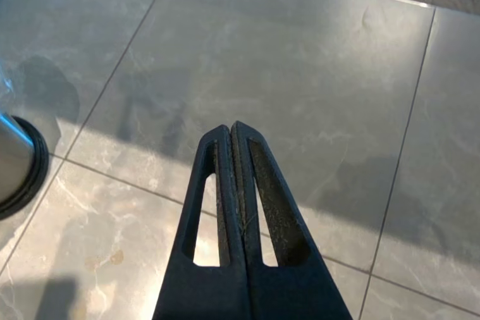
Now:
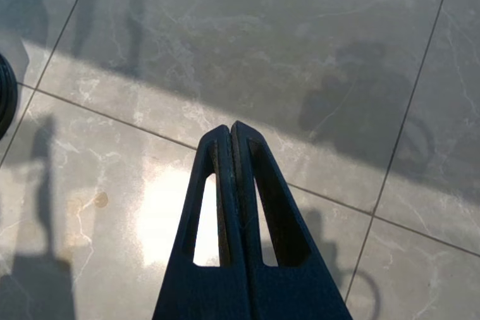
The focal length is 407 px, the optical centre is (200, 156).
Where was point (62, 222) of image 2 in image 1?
[80, 278]
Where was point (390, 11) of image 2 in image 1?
[372, 94]
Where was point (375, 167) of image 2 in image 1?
[369, 228]
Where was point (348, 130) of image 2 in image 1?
[342, 195]
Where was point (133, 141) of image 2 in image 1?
[148, 204]
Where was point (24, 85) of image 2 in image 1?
[55, 156]
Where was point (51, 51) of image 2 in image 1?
[80, 127]
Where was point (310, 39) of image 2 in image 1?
[305, 118]
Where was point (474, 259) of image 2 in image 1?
[472, 318]
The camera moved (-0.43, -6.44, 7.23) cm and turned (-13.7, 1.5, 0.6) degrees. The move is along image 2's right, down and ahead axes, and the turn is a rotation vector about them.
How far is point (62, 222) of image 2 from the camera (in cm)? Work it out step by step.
In image 1: (80, 278)
Lens distortion: small
Without the rotation = (80, 278) rotated by (13.7, -1.5, -0.6) degrees = (74, 179)
Parallax in y = 179 − 222 = -43 px
Pixels from centre = 179 − 156 = 23 px
Depth = (focal length × move down − pixels from centre × move ahead) ÷ parallax = (407 × (-6.44) − 23 × 7.23) ÷ (-43) = (-2621.08 − 166.29) ÷ (-43) = -2787.37 ÷ (-43) = 64.8 cm
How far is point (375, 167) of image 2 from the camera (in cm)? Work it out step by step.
In image 1: (369, 228)
Lens distortion: small
Without the rotation = (369, 228) rotated by (13.7, -1.5, -0.6) degrees = (355, 128)
Parallax in y = 128 − 167 = -39 px
Pixels from centre = 128 − 156 = -28 px
Depth = (focal length × move down − pixels from centre × move ahead) ÷ parallax = (407 × (-6.44) − (-28) × 7.23) ÷ (-39) = (-2621.08 − (-202.44)) ÷ (-39) = -2418.64 ÷ (-39) = 62.0 cm
